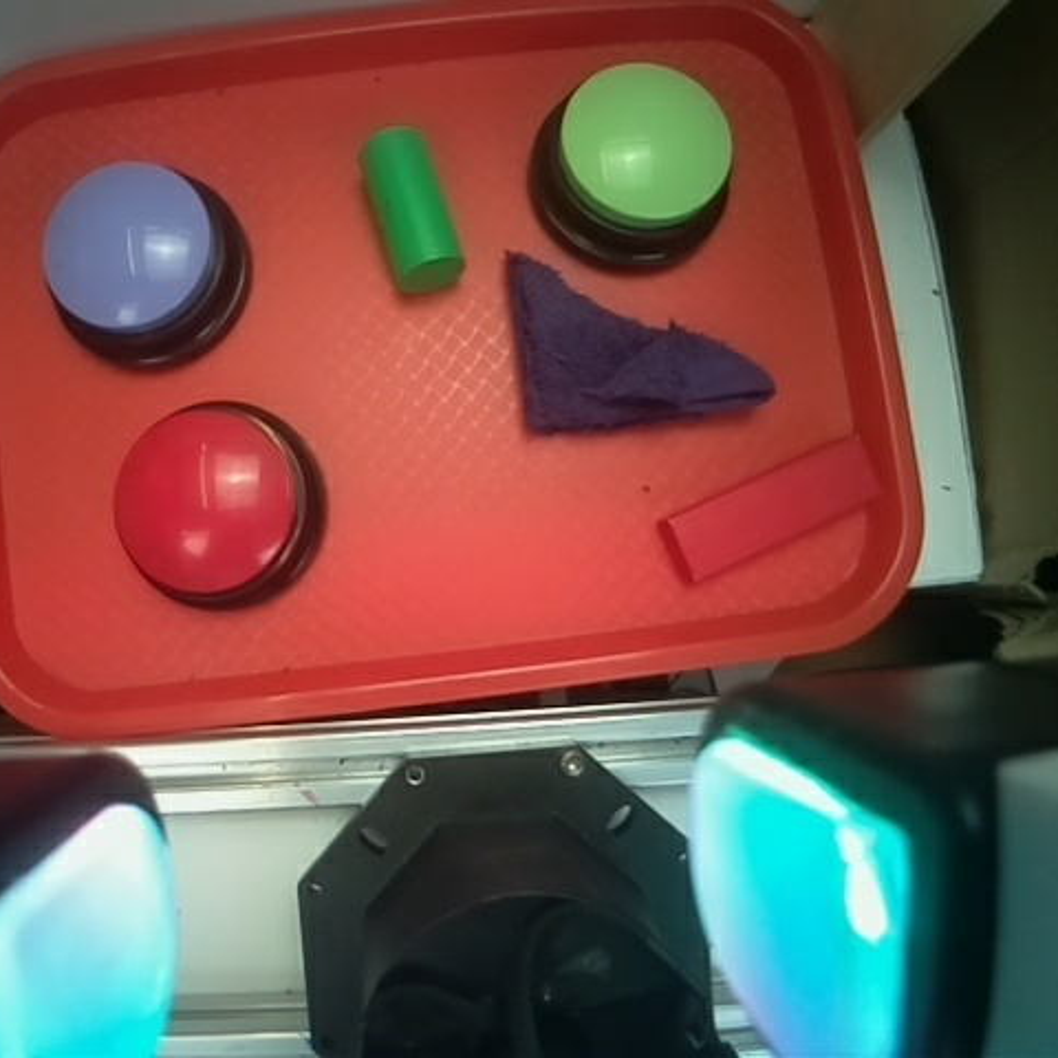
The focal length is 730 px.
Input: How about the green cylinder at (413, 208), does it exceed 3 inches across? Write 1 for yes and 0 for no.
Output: 0
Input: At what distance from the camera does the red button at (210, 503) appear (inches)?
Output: I'd estimate 10.9 inches.
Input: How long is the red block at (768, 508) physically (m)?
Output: I'd put the red block at (768, 508) at 0.092 metres.
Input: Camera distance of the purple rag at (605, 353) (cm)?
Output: The depth is 30.8 centimetres.
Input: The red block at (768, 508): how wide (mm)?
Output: I'd estimate 30 millimetres.
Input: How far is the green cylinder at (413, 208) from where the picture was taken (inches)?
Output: Approximately 11.9 inches.
